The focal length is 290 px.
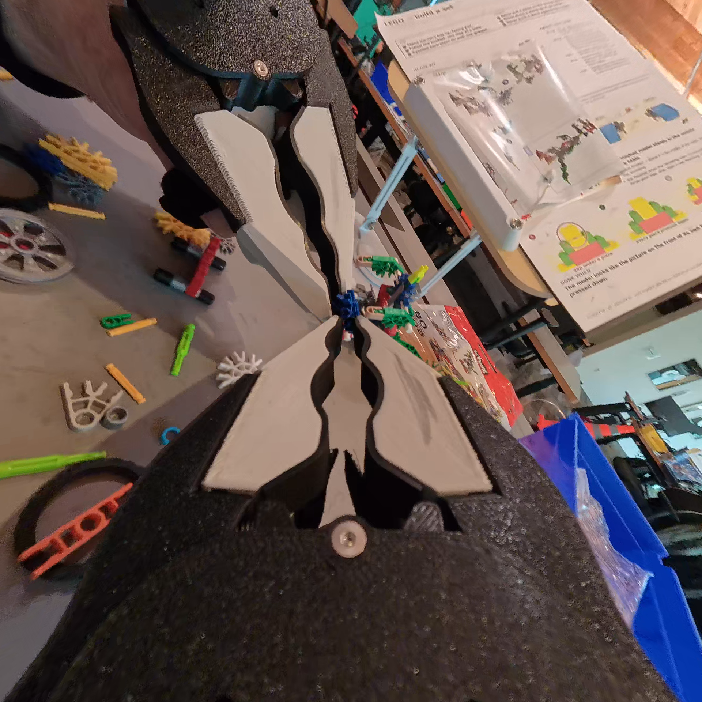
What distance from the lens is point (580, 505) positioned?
1.149ft

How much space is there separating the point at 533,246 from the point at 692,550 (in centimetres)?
382.2

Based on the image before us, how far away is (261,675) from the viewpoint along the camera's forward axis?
3.8cm

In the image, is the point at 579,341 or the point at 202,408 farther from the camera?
the point at 579,341

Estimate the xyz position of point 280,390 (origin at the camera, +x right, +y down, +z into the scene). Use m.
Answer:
(-0.021, 0.012, 0.089)

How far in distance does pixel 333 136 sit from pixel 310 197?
31mm

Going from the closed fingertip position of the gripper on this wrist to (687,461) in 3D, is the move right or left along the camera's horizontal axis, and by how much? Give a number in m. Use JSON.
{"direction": "right", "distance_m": 3.532}

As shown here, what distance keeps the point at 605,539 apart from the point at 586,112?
48.8 centimetres

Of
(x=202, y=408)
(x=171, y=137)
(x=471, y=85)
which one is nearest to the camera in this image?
(x=171, y=137)

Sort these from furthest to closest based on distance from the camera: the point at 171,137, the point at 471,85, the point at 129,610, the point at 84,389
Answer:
the point at 471,85, the point at 84,389, the point at 171,137, the point at 129,610

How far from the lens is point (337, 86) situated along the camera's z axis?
14.3 centimetres

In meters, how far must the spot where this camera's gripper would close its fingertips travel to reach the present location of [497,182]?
0.252

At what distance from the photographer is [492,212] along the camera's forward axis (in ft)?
0.923

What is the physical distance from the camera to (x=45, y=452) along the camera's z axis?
0.127 m

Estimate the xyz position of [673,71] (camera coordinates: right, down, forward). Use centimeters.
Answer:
(402.8, -349.4, 367.6)

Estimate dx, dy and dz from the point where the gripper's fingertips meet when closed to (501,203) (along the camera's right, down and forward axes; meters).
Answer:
(0.140, -0.122, 0.122)

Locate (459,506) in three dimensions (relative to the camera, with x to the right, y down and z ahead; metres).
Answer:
(0.022, 0.032, 0.061)

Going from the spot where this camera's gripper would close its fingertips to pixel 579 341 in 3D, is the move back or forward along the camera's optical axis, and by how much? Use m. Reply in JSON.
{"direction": "forward", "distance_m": 3.159}

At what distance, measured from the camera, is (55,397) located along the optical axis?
5.40 inches

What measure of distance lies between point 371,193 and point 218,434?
2.141 ft

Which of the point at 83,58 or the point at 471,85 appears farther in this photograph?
the point at 471,85

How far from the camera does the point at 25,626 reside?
4.07 inches

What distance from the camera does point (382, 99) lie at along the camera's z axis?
184.1 centimetres

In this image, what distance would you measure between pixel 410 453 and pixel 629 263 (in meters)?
0.347

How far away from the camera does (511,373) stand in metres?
3.481

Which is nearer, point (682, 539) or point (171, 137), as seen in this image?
point (171, 137)

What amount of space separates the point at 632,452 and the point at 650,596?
17.753 ft
